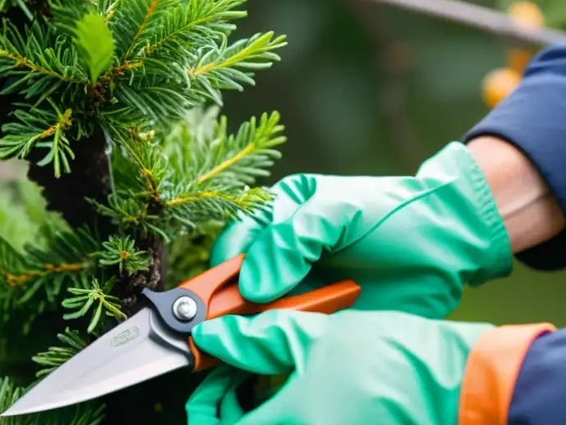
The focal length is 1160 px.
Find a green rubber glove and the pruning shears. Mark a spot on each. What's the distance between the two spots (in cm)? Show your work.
Green rubber glove: at (334, 414), depth ~ 52.5 cm
Pruning shears: at (166, 337), depth ~ 55.1 cm
Offset across the image ~ 8.3 cm
Depth offset = 55.1 - 52.5 = 2.6 cm
Total distance = sqrt(offset across the image**2 + depth offset**2) = sqrt(8.3**2 + 2.6**2) = 8.7 cm
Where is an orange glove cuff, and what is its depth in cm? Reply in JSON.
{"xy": [492, 403], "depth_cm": 52.0}
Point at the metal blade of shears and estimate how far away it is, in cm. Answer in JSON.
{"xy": [109, 364], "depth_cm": 54.4}
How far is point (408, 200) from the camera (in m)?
0.592
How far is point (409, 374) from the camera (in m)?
0.535
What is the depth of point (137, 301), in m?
0.568
